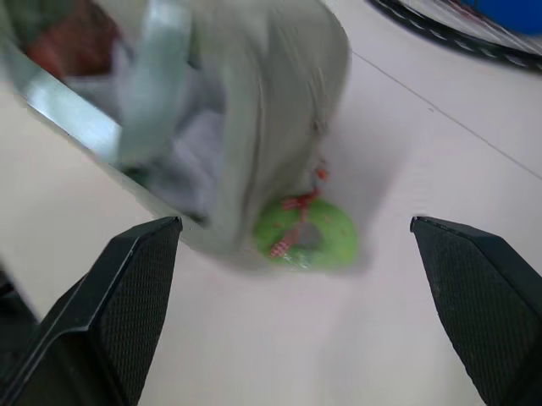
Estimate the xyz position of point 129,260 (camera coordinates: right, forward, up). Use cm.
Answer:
(-2.8, 6.9, -1.2)

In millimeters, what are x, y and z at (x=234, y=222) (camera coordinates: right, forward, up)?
(-17, 181, -11)

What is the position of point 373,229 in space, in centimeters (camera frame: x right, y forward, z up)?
(8.4, 26.3, -2.1)

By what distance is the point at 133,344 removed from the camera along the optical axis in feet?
0.220

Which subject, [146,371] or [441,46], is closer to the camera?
[146,371]

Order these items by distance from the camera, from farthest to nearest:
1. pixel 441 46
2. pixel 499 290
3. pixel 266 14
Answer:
pixel 441 46 → pixel 266 14 → pixel 499 290

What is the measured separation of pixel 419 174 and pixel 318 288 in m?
0.146

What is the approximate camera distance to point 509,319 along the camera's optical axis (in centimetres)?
6.2

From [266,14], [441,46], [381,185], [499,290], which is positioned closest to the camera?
[499,290]

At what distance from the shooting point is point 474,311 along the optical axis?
0.238 ft

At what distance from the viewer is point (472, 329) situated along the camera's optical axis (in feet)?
0.238

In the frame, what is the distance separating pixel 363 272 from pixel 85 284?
0.685 ft

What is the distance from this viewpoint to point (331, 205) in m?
0.248

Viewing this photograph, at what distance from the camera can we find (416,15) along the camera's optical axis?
39.5cm

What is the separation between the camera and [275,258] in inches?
9.39

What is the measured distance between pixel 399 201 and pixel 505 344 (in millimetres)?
228

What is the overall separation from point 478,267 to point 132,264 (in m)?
0.073

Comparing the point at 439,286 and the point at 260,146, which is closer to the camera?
the point at 439,286

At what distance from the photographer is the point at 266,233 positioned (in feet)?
0.776

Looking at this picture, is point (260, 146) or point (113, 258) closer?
point (113, 258)

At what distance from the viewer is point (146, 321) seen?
7.3cm

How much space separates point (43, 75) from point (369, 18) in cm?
35.5

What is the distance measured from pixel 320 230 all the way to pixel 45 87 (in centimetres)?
21.3
